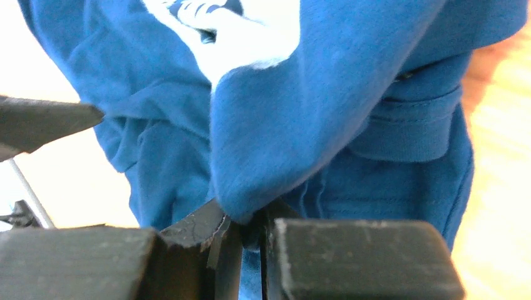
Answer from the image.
| the garment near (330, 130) distance from fingertips | 7.5 centimeters |
